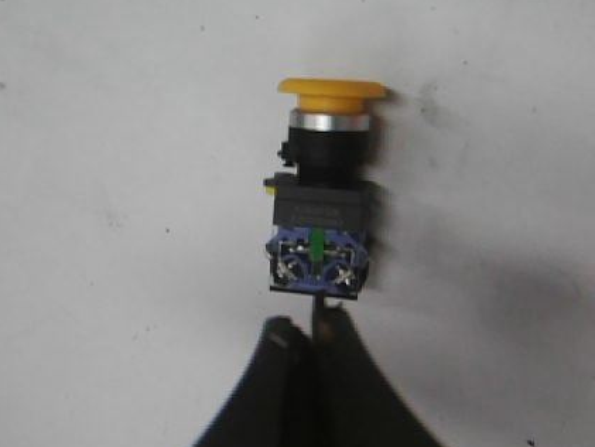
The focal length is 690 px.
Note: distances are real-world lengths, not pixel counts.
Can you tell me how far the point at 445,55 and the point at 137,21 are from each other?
4.63 inches

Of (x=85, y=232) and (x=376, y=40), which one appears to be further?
(x=85, y=232)

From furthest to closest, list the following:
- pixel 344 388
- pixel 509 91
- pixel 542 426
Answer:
pixel 542 426 > pixel 509 91 > pixel 344 388

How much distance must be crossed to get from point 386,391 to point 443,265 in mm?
177

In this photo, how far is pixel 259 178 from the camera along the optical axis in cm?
26.8

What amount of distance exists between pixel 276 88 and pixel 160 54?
48mm

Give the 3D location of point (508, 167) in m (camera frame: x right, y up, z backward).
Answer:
(0.076, 0.020, -0.250)

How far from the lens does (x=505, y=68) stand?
24.4 centimetres

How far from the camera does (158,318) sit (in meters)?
0.285

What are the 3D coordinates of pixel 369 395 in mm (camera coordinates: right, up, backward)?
(9, -21, -88)

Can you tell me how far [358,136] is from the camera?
0.235 metres

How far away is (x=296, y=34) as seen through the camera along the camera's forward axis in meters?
0.255

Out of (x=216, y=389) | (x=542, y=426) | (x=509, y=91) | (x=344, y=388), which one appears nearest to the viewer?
(x=344, y=388)

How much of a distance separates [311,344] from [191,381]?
196 mm

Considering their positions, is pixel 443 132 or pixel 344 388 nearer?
pixel 344 388

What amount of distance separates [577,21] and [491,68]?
3.2cm

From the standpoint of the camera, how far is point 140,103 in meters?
0.271

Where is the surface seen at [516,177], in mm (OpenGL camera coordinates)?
(79, 17, -250)

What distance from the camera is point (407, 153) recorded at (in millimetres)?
256

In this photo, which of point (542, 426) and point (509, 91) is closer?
point (509, 91)

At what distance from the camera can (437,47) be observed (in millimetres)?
247

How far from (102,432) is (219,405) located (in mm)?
53

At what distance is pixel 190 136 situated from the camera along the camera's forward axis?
270 millimetres
